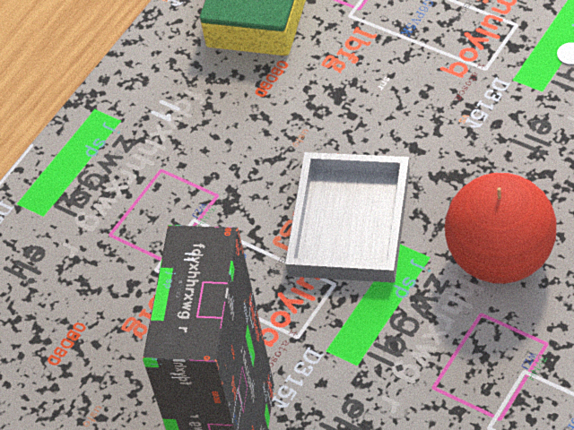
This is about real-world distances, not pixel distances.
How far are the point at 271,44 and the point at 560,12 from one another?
223 millimetres

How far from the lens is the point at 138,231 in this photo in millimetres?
1371

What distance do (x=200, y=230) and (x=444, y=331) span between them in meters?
0.24

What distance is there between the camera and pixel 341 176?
1.38m

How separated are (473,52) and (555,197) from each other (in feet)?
0.49

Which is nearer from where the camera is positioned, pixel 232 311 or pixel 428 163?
pixel 232 311

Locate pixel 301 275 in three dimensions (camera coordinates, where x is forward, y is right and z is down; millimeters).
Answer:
(1330, 10, 43)

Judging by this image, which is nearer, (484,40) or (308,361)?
(308,361)

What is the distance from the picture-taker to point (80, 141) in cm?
142.7

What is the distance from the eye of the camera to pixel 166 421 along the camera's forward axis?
3.745 ft

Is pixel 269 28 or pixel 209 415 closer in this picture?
pixel 209 415

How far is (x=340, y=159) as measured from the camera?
1369 millimetres

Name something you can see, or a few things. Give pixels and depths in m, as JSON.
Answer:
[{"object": "box", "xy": [207, 335], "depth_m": 1.087}]

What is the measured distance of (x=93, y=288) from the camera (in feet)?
4.42

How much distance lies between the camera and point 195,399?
111.5 centimetres

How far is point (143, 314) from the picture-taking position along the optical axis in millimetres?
1328

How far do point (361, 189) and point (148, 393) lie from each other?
21.9 cm

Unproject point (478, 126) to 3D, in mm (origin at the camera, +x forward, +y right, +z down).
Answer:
(1393, 141, -65)
